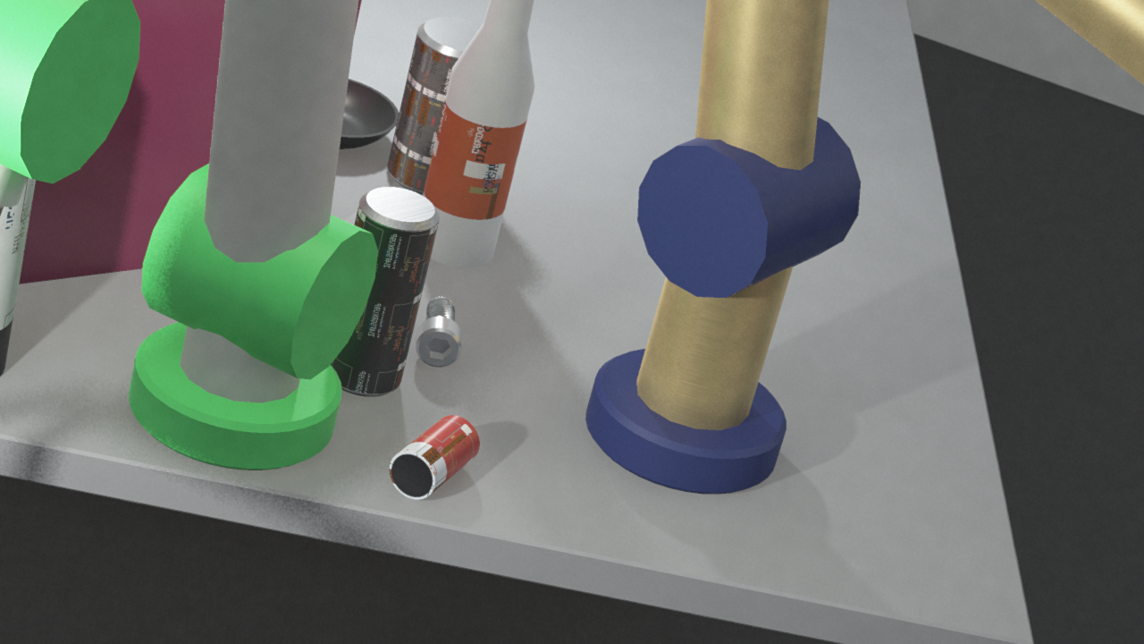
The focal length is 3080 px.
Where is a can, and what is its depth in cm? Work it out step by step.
Position in the image: (391, 292)
Edge pixels: (358, 394), (404, 189)
Span in the image = √((404 - 358)² + (394 - 189)²) = 210 px
Actual span ≈ 14.0 cm
Distance = focal length · actual span / span in the image = 3080 · 14.0 / 210 = 205.3 cm
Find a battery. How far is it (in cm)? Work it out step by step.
Position in the image: (434, 457)
Edge pixels: (418, 436), (451, 477)
Span in the image = √((451 - 418)² + (477 - 436)²) = 53 px
Actual span ≈ 3.3 cm
Distance = focal length · actual span / span in the image = 3080 · 3.3 / 53 = 191.8 cm
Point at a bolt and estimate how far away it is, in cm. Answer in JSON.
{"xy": [439, 334], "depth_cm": 207.9}
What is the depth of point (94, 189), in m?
2.056
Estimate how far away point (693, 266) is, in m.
1.965
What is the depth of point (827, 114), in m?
2.599
